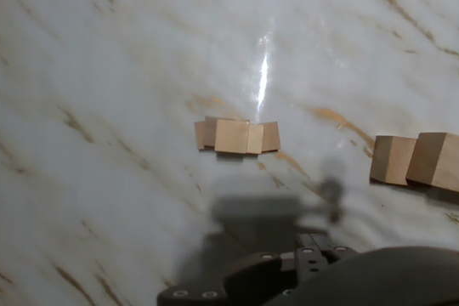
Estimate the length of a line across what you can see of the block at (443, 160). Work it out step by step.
Actual size ≈ 4.8 cm
Opposite edges: (437, 186), (451, 133)
Size in the image = sqrt((451 - 437)^2 + (186 - 133)^2) = 55 px
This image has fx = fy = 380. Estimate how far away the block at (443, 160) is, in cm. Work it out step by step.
Depth = focal length * actual size / size in the image = 380 * 4.8 / 55 = 33.2 cm
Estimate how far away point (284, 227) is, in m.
0.446
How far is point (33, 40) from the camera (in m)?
0.431
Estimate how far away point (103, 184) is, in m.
0.441
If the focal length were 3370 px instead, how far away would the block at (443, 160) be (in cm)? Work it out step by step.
Depth = focal length * actual size / size in the image = 3370 * 4.8 / 55 = 294.1 cm
